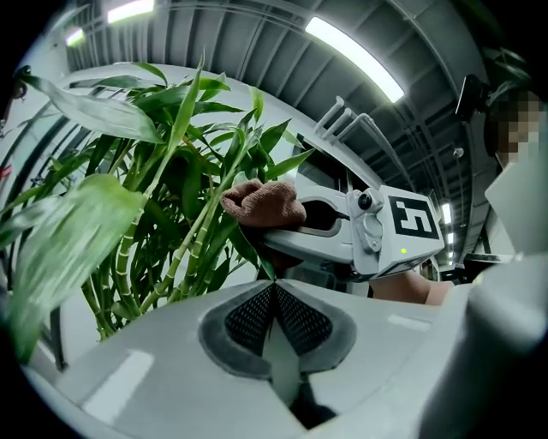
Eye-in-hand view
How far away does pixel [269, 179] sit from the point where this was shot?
The scene depth at pixel [269, 179] is 0.345 m.

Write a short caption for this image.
A white gripper holds a brownish cloth next to a leafy green plant.

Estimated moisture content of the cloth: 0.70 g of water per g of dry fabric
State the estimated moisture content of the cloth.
0.70 g of water per g of dry fabric

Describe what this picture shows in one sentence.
A fisheye view over a gripper's dark textured fingertips shows a leafy green plant with bamboo-like stems, a second white gripper holding a brownish cloth beside it, and a person partly visible at the right.

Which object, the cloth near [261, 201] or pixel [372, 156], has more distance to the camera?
Between the cloth near [261, 201] and pixel [372, 156], the more distant from the lens is pixel [372, 156].

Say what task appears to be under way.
Wiping a plant's leaves with a cloth

